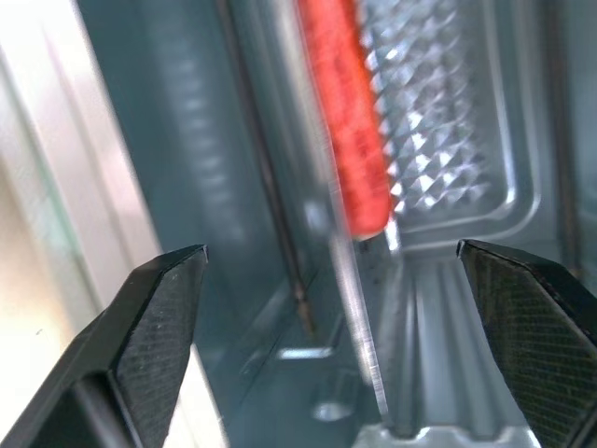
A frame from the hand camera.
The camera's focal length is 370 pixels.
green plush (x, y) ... No green plush in this image
